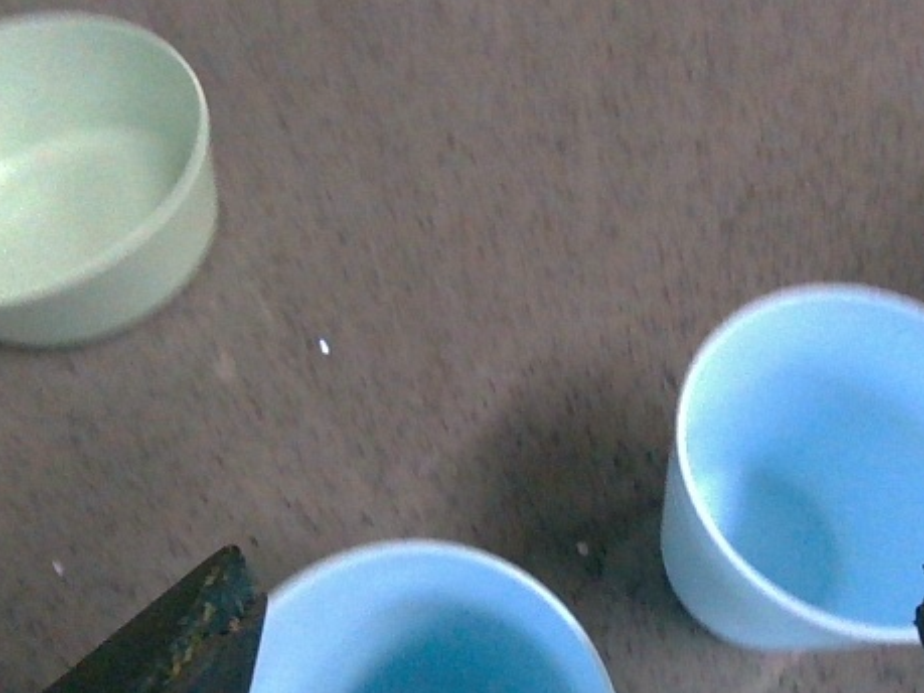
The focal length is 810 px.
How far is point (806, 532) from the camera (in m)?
0.237
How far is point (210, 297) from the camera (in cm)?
27.9
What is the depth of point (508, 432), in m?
0.255
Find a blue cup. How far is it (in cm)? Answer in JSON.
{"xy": [858, 436], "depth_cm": 21.6}
